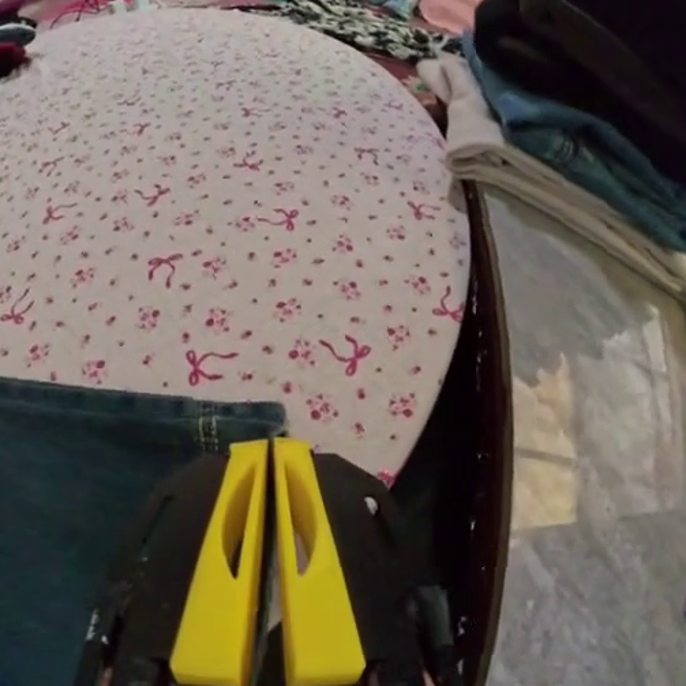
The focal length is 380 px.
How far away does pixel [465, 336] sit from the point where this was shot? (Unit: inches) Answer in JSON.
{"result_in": 11.9}

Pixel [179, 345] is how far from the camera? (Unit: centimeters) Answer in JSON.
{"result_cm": 23.2}

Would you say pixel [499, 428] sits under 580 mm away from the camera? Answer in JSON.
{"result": true}

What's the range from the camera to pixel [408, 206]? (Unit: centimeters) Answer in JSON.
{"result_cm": 34.9}

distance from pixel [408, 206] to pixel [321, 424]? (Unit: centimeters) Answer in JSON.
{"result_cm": 22.5}

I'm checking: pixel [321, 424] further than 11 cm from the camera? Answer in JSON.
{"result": true}

